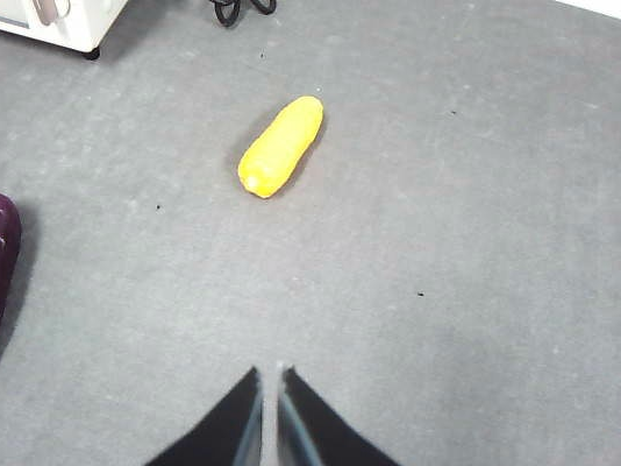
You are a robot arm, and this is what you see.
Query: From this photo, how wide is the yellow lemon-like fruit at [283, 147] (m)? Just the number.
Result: 0.04
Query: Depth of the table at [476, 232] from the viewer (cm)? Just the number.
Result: 51
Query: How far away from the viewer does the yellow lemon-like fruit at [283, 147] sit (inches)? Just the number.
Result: 19
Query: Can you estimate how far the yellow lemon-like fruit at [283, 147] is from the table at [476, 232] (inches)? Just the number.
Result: 8
